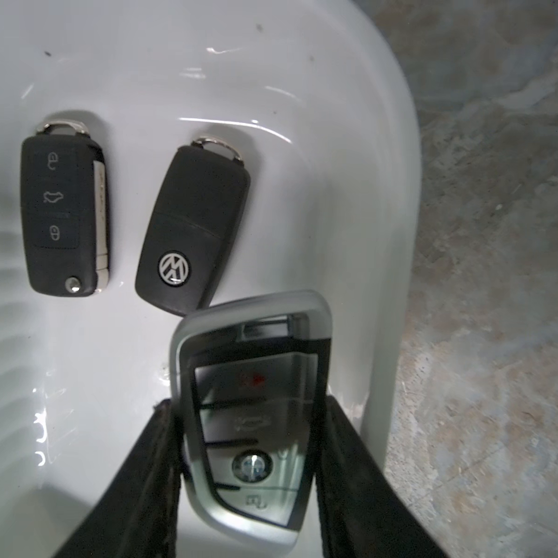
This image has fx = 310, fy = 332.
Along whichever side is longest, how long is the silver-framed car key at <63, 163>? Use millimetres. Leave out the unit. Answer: 72
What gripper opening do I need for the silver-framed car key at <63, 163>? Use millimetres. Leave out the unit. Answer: 34
